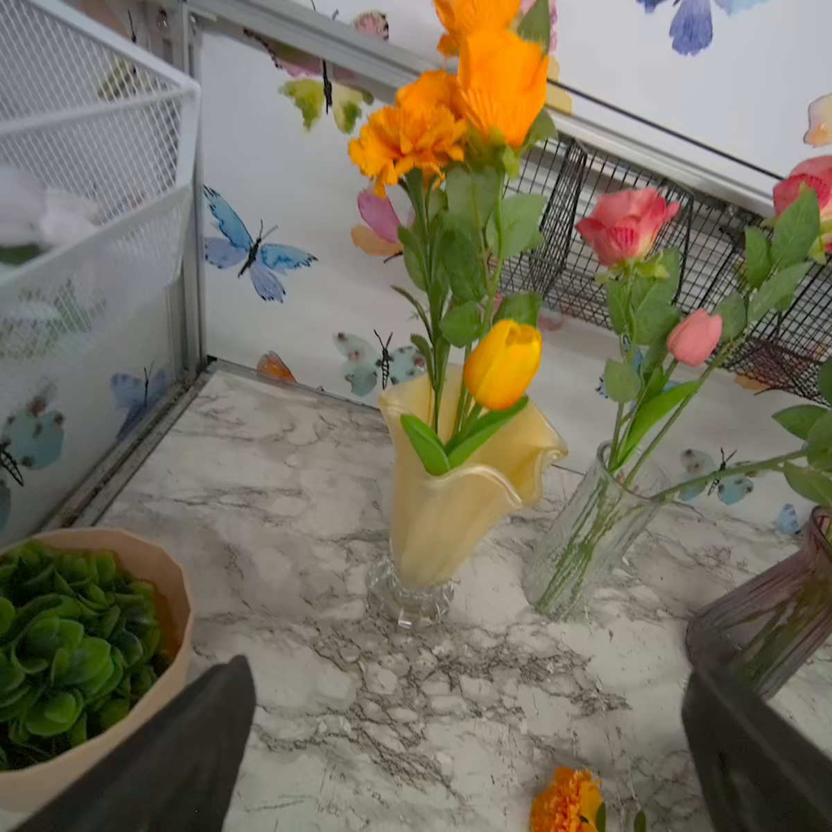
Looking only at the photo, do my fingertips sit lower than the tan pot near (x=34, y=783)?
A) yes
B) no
B
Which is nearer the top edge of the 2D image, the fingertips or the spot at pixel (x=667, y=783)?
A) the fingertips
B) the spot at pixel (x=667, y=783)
A
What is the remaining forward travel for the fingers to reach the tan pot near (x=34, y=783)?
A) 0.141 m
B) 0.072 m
B
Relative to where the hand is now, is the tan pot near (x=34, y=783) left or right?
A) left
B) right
A
